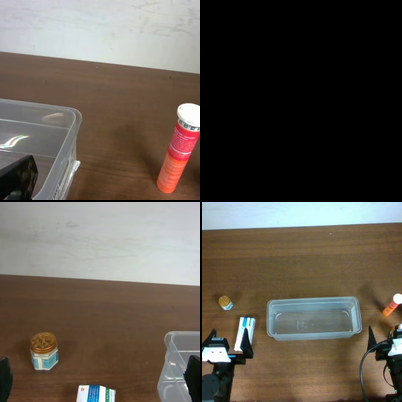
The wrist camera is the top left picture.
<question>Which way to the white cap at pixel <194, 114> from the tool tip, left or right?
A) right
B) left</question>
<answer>A</answer>
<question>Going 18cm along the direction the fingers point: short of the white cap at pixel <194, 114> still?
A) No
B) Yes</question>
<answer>A</answer>
